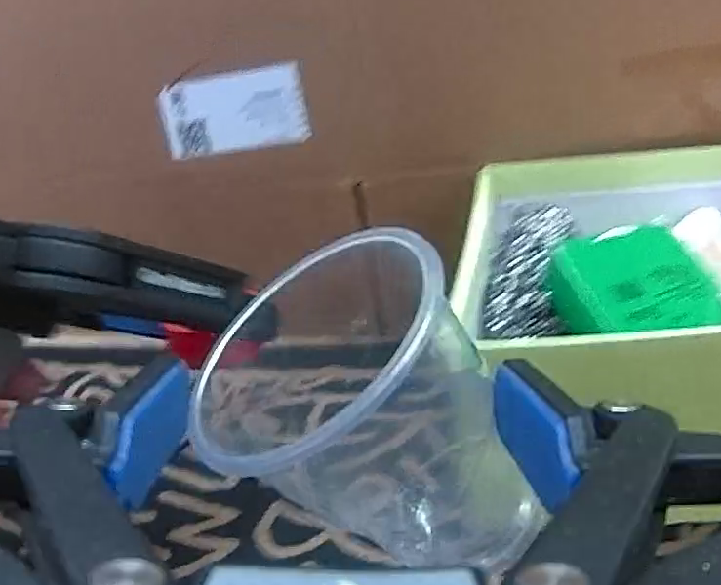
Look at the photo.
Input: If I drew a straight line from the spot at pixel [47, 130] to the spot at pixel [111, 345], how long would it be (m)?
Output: 0.141
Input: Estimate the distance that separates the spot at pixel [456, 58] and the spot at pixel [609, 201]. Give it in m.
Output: 0.105
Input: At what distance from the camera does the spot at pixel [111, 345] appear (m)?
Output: 0.445
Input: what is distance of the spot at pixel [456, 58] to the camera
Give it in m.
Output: 0.344
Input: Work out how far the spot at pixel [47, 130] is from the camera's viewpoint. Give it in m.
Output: 0.407
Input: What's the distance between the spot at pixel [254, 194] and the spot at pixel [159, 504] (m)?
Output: 0.179
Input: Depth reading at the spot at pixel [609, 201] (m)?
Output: 0.345
